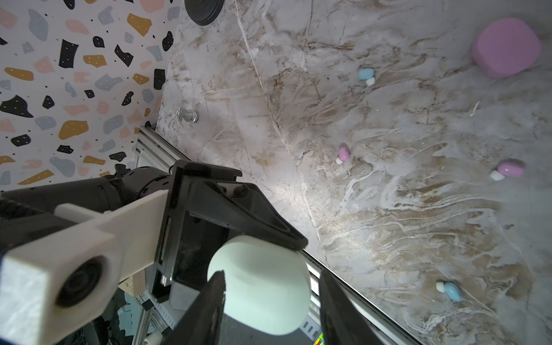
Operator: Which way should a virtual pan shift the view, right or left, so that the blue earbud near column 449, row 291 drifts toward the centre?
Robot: right
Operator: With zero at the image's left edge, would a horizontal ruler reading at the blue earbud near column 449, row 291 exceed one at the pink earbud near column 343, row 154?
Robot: yes
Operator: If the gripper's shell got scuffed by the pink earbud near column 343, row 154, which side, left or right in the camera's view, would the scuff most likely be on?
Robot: right
